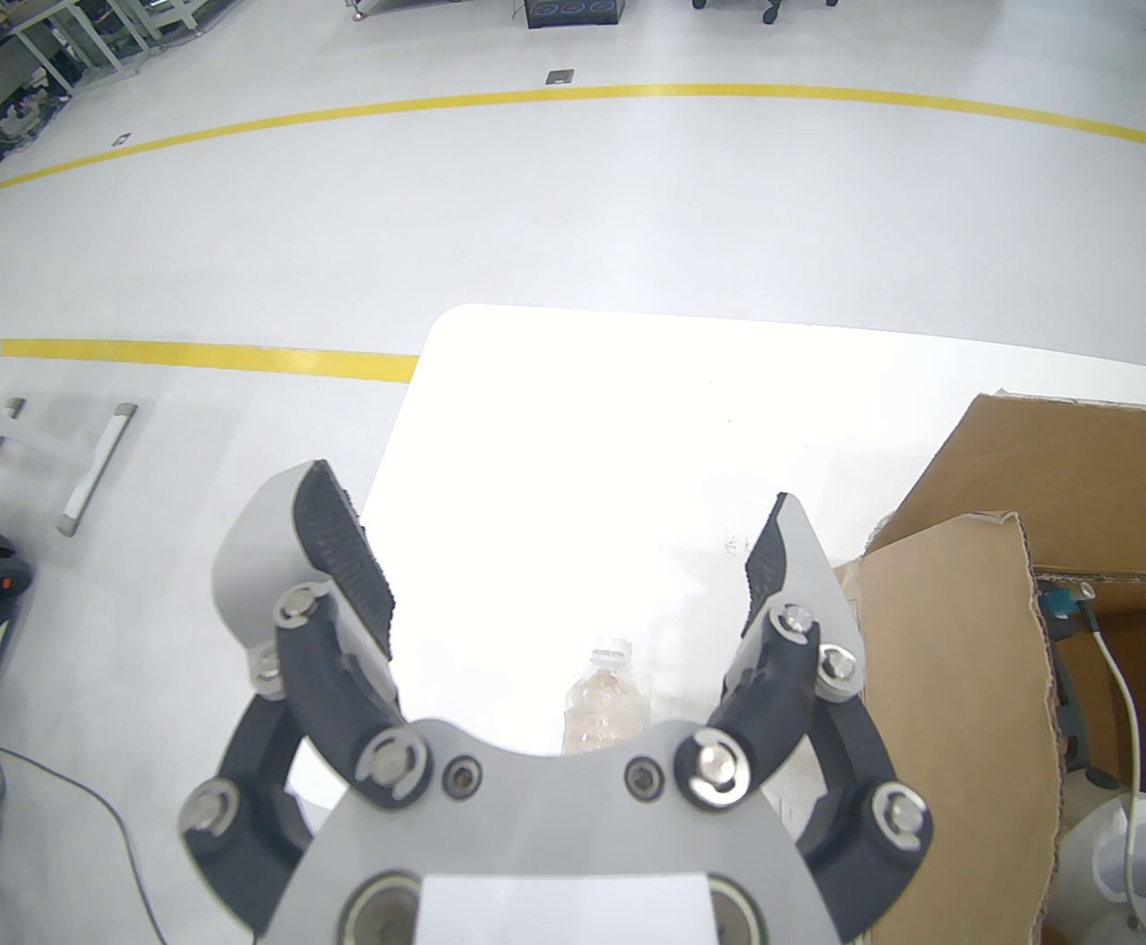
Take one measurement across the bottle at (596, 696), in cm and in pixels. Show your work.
True size ≈ 6.8 cm
Edges: (567, 696), (643, 696)
Apparent size = 643 - 567 = 76 px
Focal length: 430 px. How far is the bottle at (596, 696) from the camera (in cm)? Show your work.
Depth = focal length · true size / apparent size = 430 · 6.8 / 76 = 38.5 cm
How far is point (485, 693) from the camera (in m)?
0.402
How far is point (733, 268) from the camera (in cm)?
129.0
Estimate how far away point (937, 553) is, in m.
0.172
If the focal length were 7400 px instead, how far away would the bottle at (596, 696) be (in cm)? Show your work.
Depth = focal length · true size / apparent size = 7400 · 6.8 / 76 = 662.1 cm
